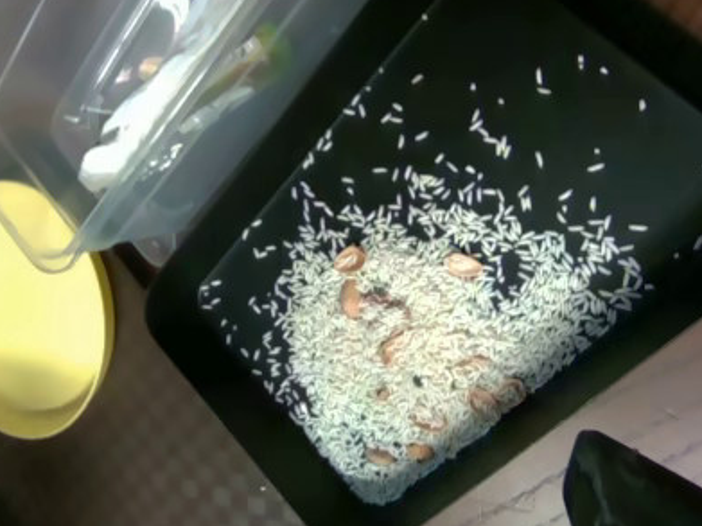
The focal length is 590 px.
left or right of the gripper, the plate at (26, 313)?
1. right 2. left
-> 2
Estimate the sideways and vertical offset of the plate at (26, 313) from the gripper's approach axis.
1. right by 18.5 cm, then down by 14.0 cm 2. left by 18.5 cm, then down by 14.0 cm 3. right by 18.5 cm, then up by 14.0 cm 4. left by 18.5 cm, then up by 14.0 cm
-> 2
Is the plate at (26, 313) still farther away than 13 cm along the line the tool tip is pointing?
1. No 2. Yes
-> 2
